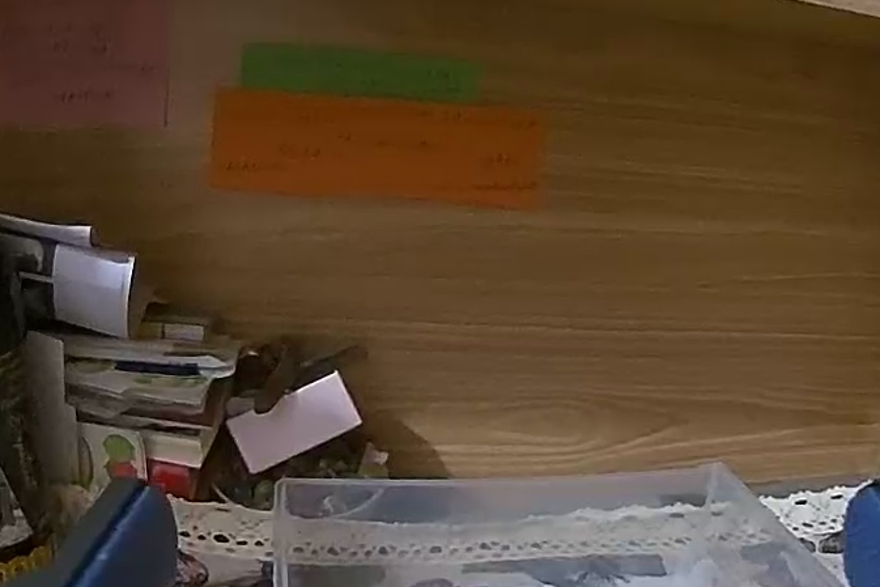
Prompt: Pushed sideways the long way to the frame's border, which border does the orange note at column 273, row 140 hit, right or left?
Response: right

Prompt: Which way does the orange note travel if it's shoved outward, away from the photo's middle, left or right?
Response: left

